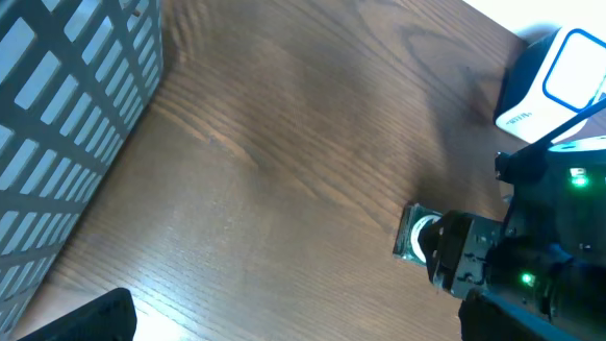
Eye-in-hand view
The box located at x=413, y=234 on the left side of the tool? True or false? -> false
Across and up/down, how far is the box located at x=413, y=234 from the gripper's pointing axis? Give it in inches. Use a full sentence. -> The alignment correction needed for the box located at x=413, y=234 in the gripper's own frame is 5.3 inches to the right and 5.6 inches down.
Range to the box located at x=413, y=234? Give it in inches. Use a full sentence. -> In this image, the depth of the box located at x=413, y=234 is roughly 15.1 inches.
